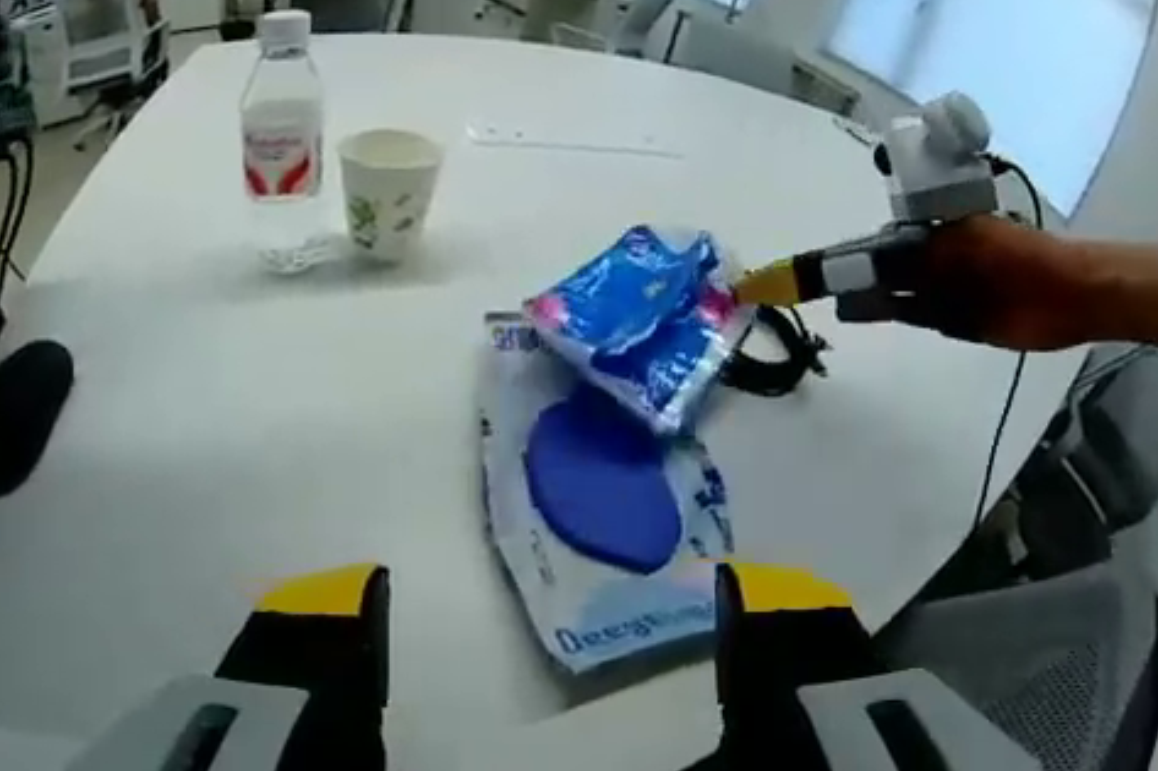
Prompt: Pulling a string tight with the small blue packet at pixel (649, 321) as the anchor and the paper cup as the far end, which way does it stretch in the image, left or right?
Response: left

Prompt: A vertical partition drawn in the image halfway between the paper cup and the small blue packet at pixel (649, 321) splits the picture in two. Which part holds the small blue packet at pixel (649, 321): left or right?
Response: right

